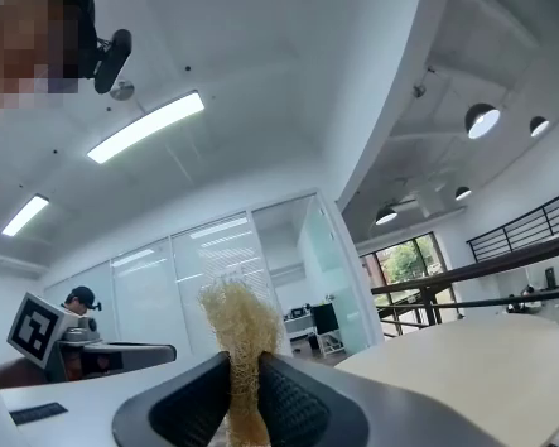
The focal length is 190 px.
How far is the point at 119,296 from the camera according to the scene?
1856 mm

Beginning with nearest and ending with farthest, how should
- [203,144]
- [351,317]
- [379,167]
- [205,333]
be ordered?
1. [205,333]
2. [351,317]
3. [203,144]
4. [379,167]

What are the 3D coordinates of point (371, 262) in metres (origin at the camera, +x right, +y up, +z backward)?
(2.821, -1.086, -5.529)

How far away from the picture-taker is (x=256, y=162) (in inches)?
102.73

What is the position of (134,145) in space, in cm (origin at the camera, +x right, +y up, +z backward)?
(-189.4, 114.4, -208.5)

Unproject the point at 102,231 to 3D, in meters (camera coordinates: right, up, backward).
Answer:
(-2.714, -0.015, -2.196)

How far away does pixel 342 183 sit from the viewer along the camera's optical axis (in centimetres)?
217.2

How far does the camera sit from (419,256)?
5646 mm

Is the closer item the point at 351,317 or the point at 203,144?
the point at 351,317

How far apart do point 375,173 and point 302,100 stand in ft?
10.010

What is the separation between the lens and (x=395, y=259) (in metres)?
5.604

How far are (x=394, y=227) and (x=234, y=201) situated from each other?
488.6cm

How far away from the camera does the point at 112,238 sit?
2.158 meters

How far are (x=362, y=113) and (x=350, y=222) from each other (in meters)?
3.703

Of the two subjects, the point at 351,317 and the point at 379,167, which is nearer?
the point at 351,317

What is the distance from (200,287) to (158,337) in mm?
840

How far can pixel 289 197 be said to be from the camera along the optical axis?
7.894 ft

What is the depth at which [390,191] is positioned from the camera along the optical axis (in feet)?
16.745

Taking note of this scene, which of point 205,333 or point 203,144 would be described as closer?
point 205,333

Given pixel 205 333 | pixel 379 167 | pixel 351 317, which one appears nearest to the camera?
pixel 205 333

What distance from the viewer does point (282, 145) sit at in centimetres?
271.6

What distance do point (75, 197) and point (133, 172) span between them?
3.999ft

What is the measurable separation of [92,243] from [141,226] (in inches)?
41.09
